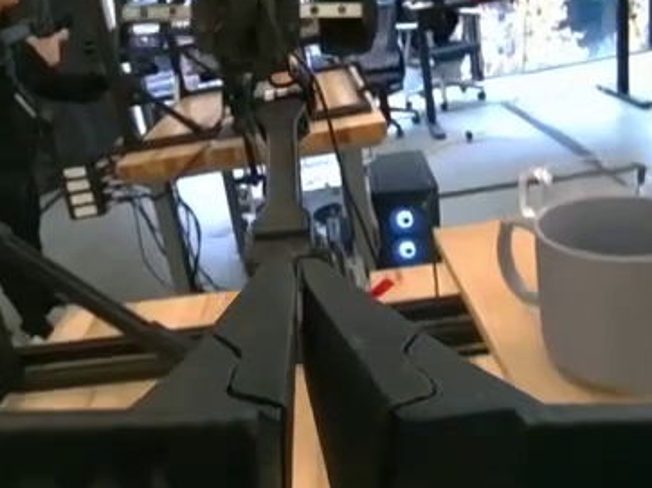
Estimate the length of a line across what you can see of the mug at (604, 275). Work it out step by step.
Actual span: about 11.6 cm
Edge pixels: (579, 381), (624, 193)
Apparent span = sqrt((624 - 579)^2 + (381 - 193)^2) = 193 px
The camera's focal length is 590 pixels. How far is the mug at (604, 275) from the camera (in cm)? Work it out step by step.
Distance = focal length * actual span / apparent span = 590 * 11.6 / 193 = 35.5 cm
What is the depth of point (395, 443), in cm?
6.1
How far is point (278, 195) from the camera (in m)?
0.656
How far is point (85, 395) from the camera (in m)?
0.663
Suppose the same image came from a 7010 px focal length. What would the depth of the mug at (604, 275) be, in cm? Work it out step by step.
Distance = focal length * actual span / apparent span = 7010 * 11.6 / 193 = 421.3 cm
